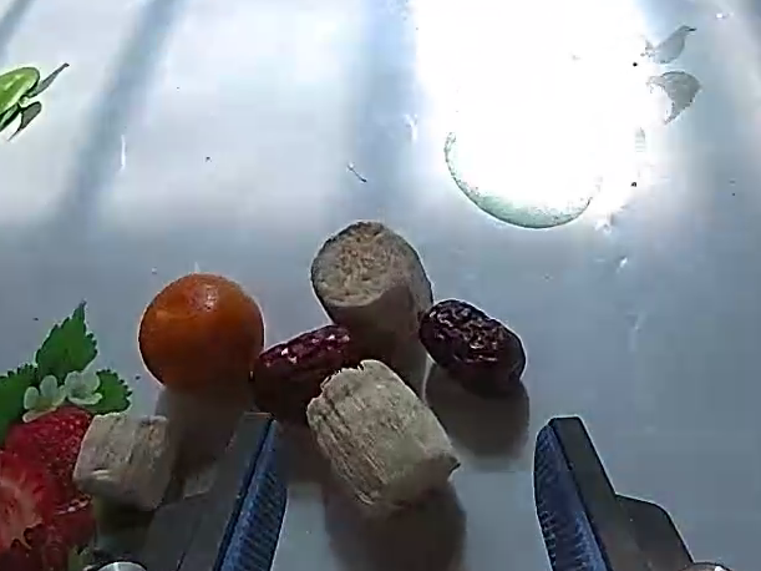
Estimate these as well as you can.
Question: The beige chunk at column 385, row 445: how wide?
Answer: 24mm

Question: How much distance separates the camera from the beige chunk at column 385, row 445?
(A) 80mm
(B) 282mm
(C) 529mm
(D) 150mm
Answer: D

